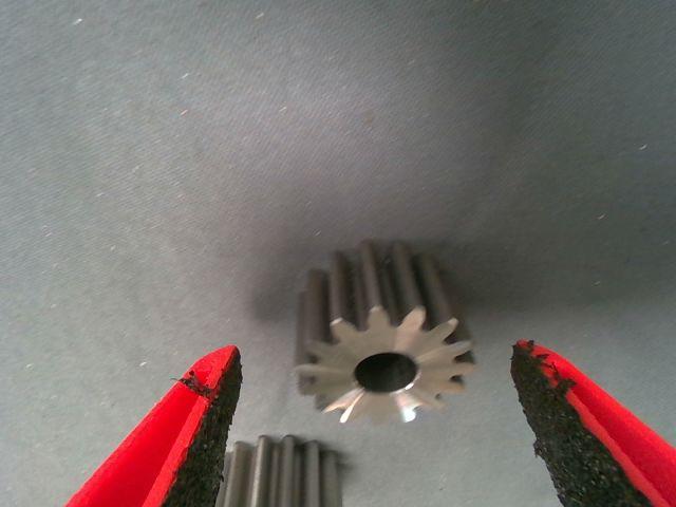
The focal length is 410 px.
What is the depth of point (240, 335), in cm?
11.6
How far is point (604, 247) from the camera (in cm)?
10.8
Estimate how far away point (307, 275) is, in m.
0.104
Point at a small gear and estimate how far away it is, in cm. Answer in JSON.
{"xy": [376, 370], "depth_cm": 10.0}
